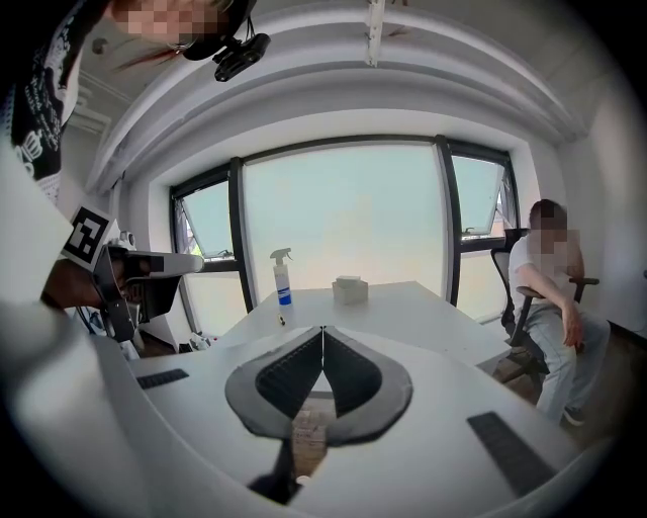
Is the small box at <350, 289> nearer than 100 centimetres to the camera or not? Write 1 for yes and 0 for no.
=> 1
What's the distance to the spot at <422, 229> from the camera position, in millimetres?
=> 1027 millimetres
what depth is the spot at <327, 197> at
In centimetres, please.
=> 109.2 centimetres
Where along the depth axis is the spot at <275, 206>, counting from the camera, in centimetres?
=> 115.2 centimetres
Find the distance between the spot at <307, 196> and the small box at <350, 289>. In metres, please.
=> 0.812 metres
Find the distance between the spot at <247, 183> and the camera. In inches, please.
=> 45.4 inches
